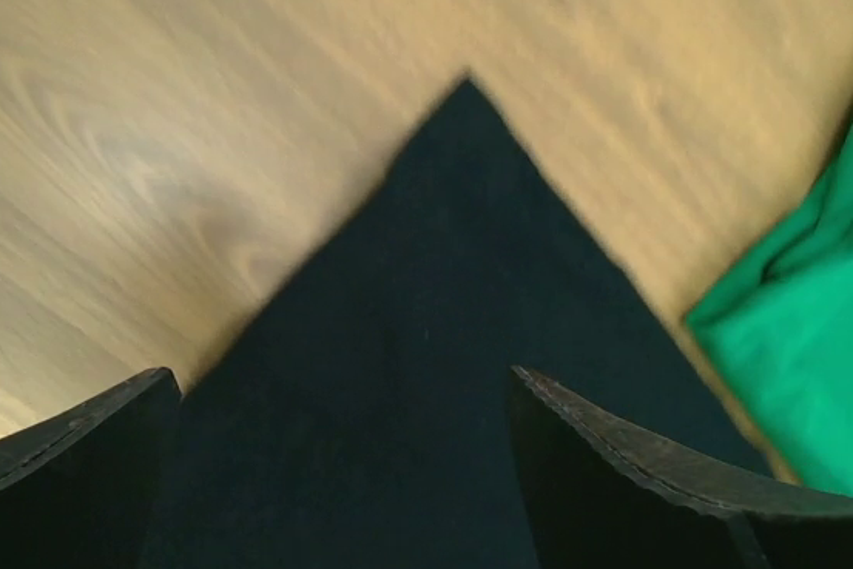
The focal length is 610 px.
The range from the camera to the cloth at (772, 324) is 270 mm.
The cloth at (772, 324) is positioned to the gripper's right.
